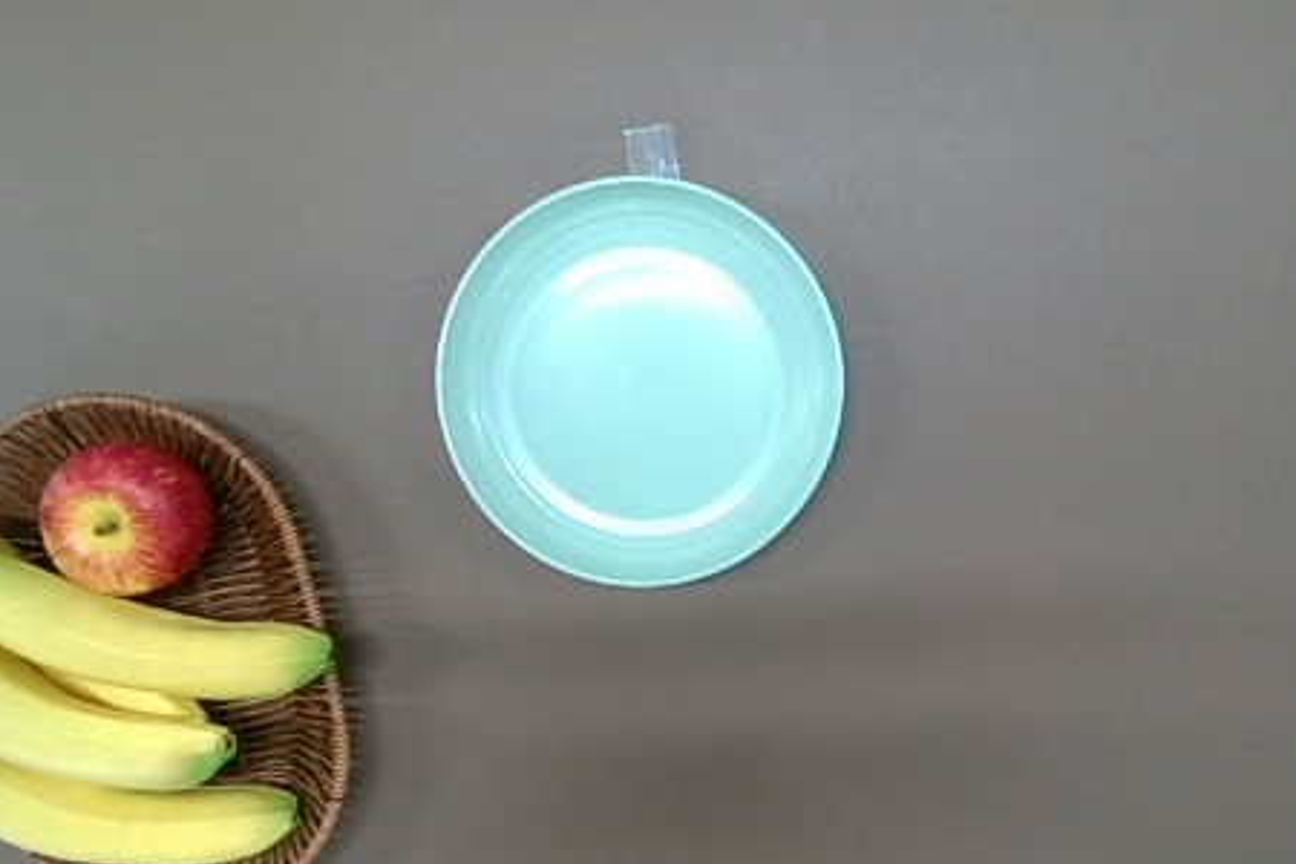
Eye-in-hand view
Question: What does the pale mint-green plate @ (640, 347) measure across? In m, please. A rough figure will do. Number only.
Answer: 0.20

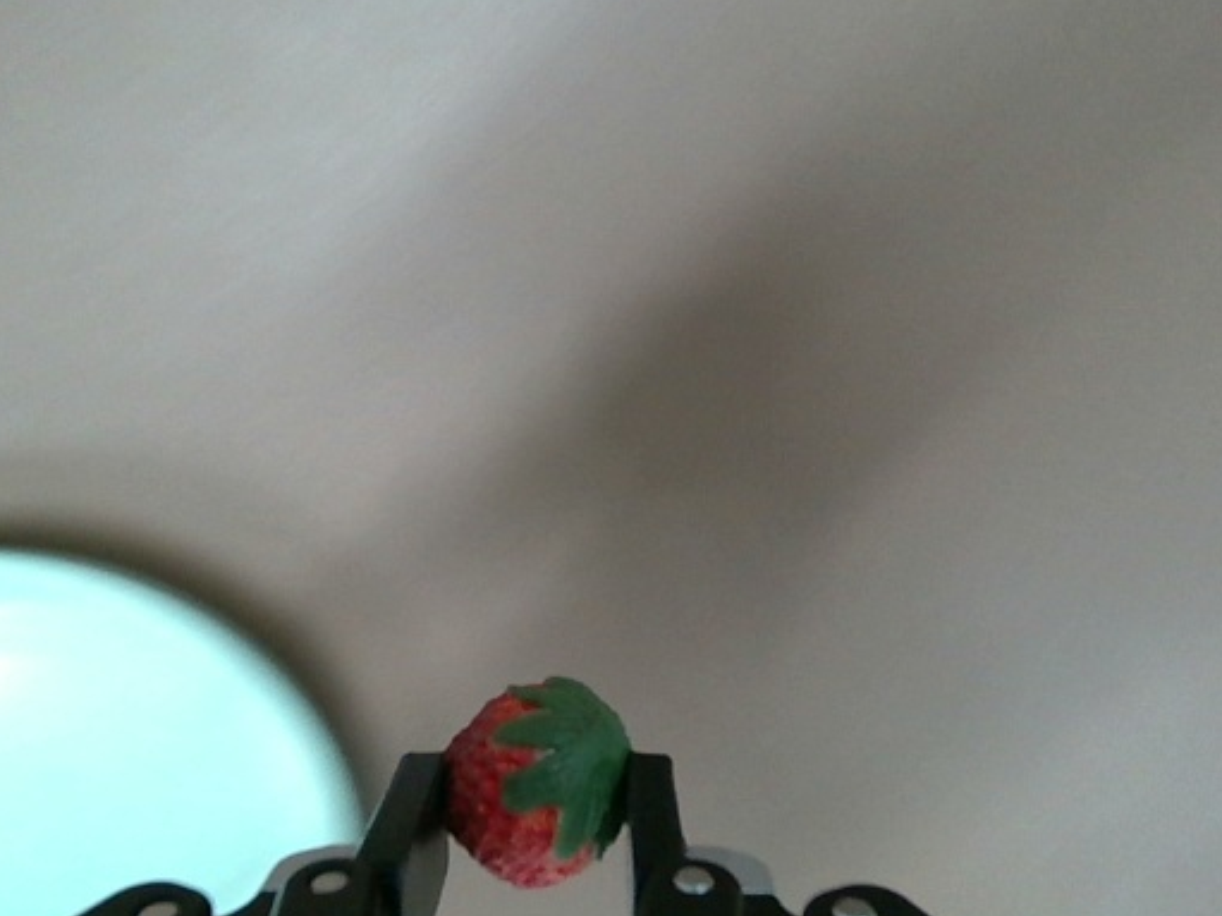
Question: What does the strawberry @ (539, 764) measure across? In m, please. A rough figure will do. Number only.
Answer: 0.03

